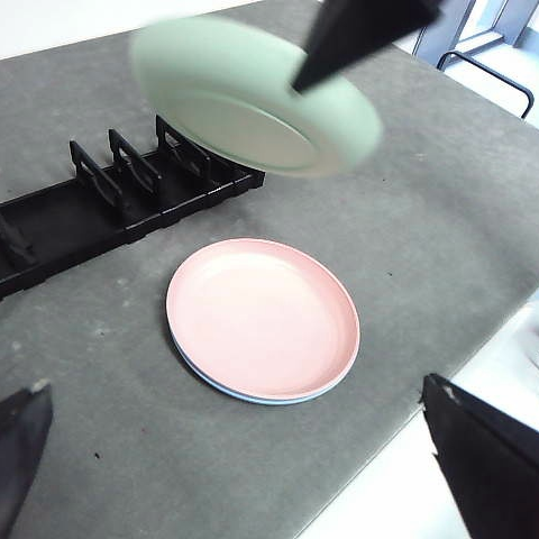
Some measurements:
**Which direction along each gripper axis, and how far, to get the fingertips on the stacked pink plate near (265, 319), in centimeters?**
right: 2.7, down: 17.0, forward: 38.7

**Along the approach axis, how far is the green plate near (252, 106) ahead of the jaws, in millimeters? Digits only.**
276

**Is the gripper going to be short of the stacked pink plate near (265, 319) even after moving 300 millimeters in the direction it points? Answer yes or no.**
Yes

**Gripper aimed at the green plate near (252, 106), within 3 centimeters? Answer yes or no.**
No

